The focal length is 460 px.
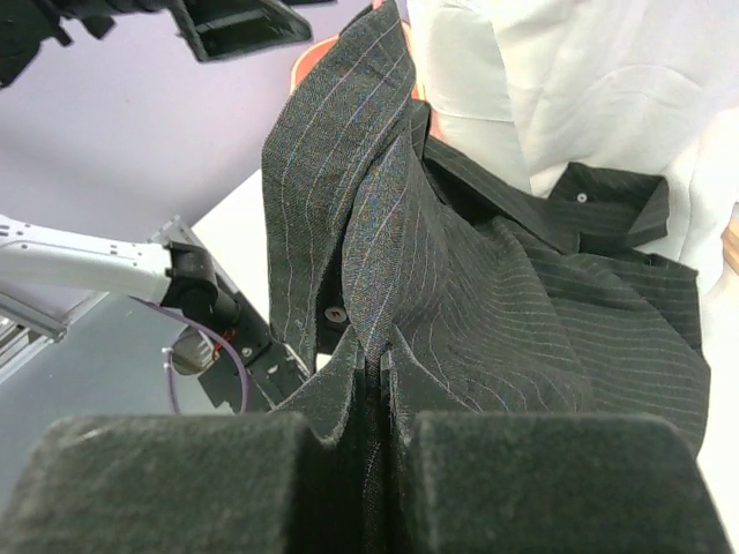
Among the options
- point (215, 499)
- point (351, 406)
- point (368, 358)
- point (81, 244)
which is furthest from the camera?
point (81, 244)

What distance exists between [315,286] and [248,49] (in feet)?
0.806

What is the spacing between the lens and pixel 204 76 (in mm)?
767

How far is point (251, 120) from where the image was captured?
866 mm

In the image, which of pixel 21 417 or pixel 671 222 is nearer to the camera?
pixel 671 222

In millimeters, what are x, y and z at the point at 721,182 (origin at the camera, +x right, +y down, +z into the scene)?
(386, -112, 503)

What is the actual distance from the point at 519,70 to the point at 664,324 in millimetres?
291

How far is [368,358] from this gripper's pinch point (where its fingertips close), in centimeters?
4.0

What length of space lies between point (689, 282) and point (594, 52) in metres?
0.258

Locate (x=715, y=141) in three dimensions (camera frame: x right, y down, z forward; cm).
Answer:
(38.8, -16.3, 51.3)

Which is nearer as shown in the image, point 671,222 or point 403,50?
point 403,50

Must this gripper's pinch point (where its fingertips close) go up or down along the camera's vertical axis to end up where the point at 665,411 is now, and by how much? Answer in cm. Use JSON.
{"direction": "down", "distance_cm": 10.2}

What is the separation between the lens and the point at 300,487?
0.037m

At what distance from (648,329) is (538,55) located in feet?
0.946

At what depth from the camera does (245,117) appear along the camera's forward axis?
2.799ft

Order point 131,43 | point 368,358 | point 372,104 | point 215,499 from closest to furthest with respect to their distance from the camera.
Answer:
1. point 215,499
2. point 368,358
3. point 372,104
4. point 131,43

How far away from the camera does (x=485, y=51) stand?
16.25 inches

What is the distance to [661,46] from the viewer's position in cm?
42.1

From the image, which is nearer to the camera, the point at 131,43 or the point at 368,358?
the point at 368,358

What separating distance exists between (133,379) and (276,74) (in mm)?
593

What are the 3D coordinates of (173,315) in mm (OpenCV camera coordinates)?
(-296, 47, 657)

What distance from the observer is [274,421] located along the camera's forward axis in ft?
0.112

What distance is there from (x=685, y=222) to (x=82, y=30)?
0.831 metres

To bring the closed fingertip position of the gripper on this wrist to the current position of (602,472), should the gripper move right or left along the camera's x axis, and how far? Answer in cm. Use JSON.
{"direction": "right", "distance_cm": 1.7}

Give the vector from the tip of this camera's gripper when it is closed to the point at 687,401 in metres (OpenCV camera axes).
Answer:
(0.290, 0.094, 0.267)

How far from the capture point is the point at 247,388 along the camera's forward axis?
617 mm

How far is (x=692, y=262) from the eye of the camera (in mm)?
502
